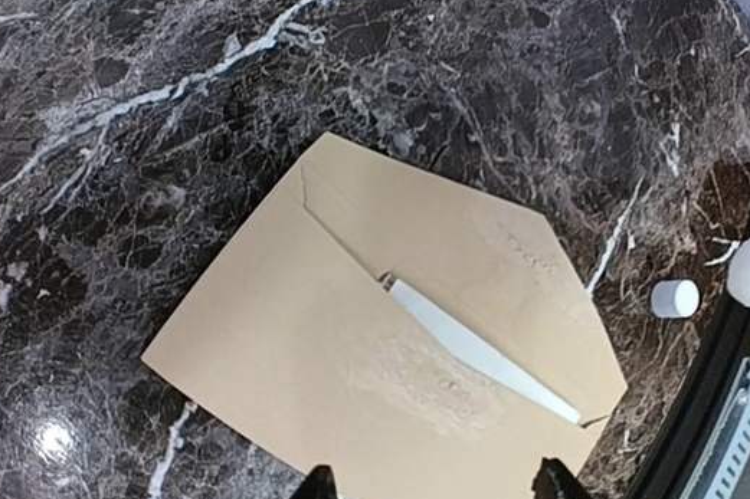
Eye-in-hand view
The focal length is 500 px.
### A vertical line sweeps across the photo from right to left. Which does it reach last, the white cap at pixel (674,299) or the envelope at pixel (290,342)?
the envelope

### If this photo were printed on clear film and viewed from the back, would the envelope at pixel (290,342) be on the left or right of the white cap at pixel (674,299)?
right

